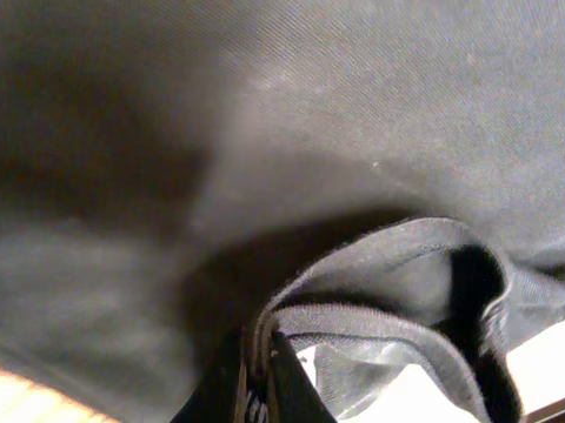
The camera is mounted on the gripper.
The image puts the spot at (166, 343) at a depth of 13.9 centimeters.
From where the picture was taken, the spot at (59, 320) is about 12.3 centimeters away.
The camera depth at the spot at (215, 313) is 13.7 centimeters.
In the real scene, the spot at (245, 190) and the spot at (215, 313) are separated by 4.9 centimeters, point to point.
